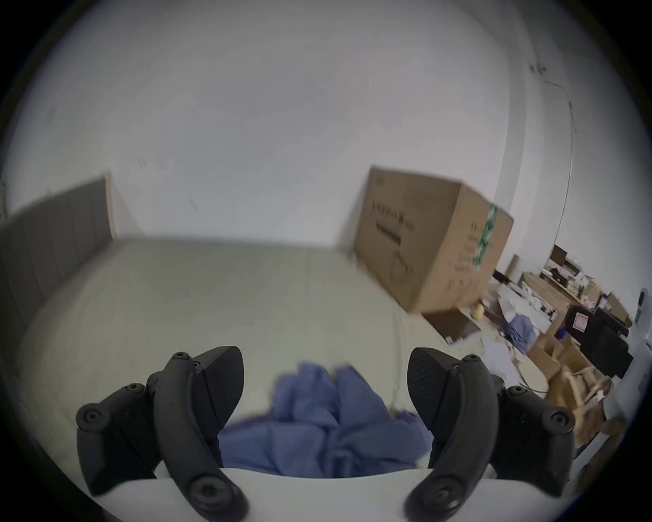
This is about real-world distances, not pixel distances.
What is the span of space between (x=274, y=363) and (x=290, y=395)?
90 mm

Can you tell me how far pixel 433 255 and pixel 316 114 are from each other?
2.757 feet

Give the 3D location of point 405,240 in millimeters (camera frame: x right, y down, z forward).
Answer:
(316, -87, 730)

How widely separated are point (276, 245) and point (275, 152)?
47.8 centimetres

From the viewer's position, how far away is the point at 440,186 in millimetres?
547

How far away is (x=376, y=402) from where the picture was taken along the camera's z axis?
0.333 m

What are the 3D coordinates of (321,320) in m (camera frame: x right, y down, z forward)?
(-0.015, 0.176, 0.562)

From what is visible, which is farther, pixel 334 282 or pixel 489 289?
pixel 489 289

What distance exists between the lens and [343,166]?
37.25 inches

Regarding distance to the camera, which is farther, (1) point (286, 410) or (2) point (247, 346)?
(2) point (247, 346)

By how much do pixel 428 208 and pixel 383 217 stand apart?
291mm

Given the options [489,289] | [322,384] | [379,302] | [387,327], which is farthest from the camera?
[489,289]

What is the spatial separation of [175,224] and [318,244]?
82.6cm

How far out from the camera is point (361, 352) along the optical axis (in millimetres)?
475

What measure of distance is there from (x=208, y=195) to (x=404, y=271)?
38.37 inches

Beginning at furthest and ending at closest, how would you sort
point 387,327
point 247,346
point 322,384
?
1. point 387,327
2. point 247,346
3. point 322,384

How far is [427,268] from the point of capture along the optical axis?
0.610 meters

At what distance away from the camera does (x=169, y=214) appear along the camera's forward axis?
77.9 centimetres

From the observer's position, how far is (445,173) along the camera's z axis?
1113 millimetres

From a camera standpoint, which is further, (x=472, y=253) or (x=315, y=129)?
(x=315, y=129)

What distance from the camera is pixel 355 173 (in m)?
0.979

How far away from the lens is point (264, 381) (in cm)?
34.4

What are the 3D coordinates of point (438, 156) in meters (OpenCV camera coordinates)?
(0.756, -0.715, 1.037)
